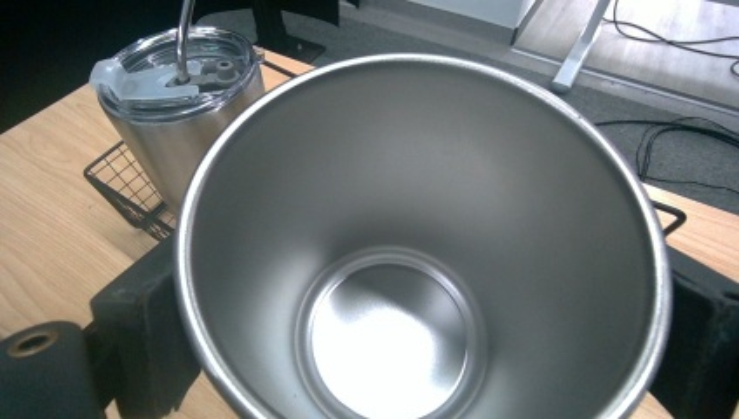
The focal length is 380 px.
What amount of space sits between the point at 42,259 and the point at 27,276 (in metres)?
0.017

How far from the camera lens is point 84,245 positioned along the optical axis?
338 mm

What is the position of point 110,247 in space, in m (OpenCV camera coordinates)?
(-0.231, 0.034, 0.337)

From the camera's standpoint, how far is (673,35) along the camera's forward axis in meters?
1.666

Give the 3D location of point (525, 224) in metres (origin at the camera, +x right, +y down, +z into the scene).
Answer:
(0.037, 0.004, 0.090)

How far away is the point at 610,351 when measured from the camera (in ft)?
0.217

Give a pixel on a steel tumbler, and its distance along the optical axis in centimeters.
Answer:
(180,102), 19.8 centimeters

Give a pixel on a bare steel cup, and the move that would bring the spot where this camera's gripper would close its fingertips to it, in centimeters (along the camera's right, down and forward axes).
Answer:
[419, 217], offset (0.5, -0.4, -0.8)

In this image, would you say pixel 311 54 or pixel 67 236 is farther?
pixel 311 54

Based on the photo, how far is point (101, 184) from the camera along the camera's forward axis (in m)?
0.294

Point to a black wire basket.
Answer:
(121, 178)

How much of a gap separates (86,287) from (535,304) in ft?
1.175

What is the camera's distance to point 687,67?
5.050 feet

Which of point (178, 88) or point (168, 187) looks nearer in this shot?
point (178, 88)

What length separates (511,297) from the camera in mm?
94

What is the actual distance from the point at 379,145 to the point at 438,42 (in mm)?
1753

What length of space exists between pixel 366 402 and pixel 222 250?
5.3 centimetres

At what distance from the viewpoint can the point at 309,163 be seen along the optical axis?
9.0 cm

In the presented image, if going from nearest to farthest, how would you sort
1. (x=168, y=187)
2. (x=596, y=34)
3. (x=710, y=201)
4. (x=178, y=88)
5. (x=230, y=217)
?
(x=230, y=217), (x=178, y=88), (x=168, y=187), (x=710, y=201), (x=596, y=34)

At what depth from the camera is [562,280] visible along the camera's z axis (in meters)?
0.082
